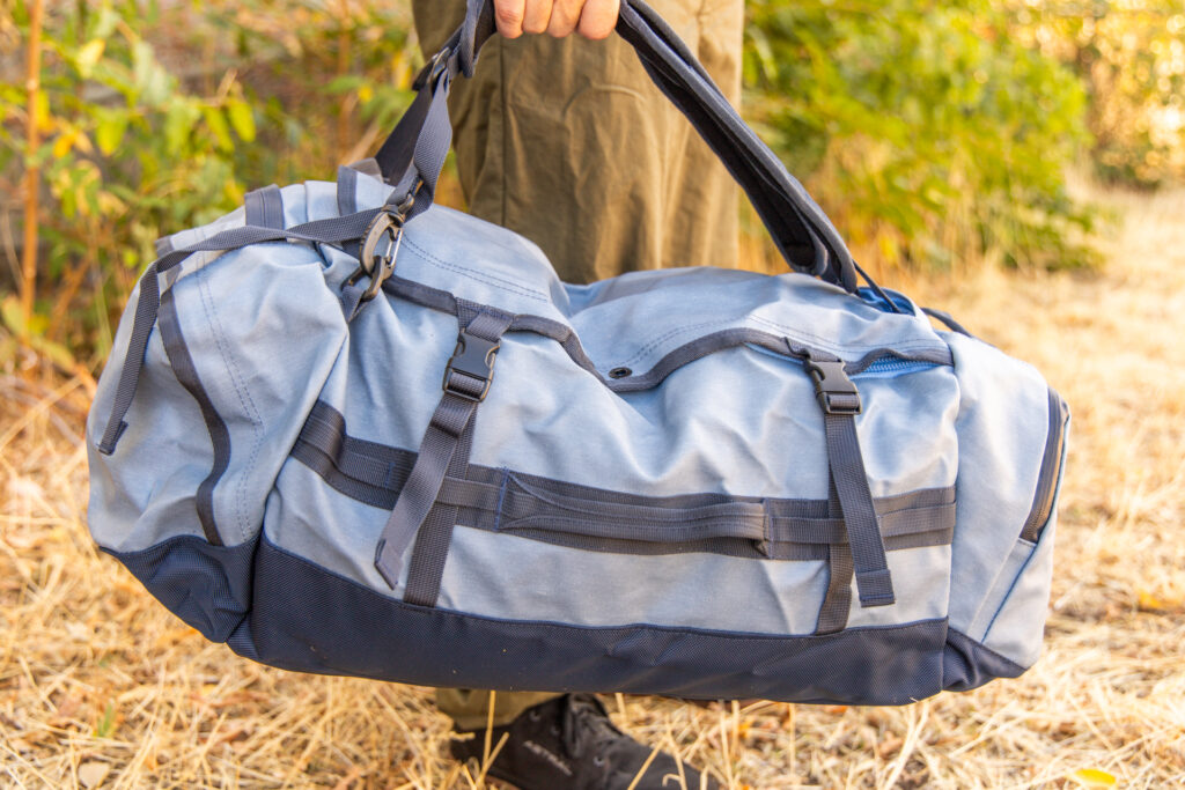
Operator: what depth is the black plastic side-release buckle @ (471, 367) at
Use inches.
Robot: It's roughly 33.5 inches from the lens.
Operator: what depth is the strap buckle @ (381, 249) at
Use inches.
Robot: It's roughly 35.6 inches from the lens.
Operator: what depth is point (898, 460) at
Use inches.
Robot: It's roughly 35.3 inches from the lens.
